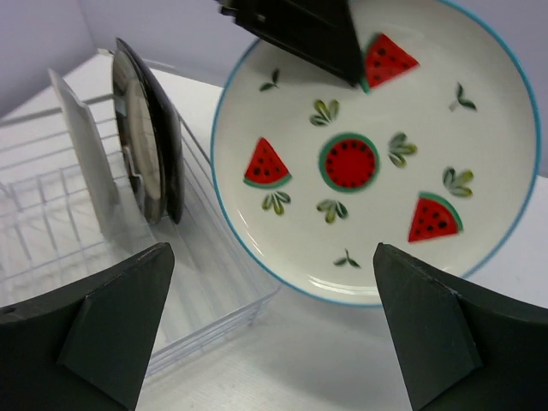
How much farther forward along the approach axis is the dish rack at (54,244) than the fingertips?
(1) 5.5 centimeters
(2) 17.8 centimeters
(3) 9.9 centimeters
2
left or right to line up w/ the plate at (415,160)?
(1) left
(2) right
2
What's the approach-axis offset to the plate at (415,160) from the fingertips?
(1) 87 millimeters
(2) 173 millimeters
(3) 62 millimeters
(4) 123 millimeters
1
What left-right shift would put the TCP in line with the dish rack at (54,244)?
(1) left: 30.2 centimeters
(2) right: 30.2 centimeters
1
